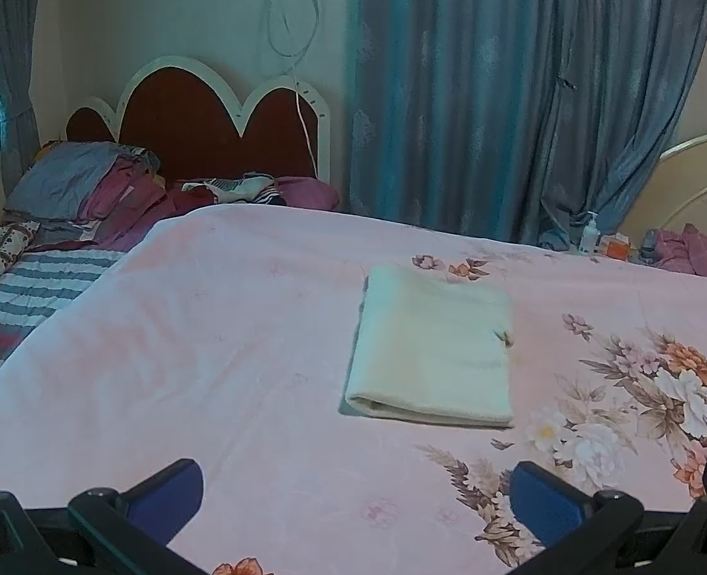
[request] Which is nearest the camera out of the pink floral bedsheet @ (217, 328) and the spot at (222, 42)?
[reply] pink floral bedsheet @ (217, 328)
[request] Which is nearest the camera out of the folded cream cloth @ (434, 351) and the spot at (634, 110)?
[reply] folded cream cloth @ (434, 351)
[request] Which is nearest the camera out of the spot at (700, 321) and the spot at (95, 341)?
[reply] spot at (95, 341)
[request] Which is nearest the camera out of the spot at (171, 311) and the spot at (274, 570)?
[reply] spot at (274, 570)
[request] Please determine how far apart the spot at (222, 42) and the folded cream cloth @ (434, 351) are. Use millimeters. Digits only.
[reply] 1827
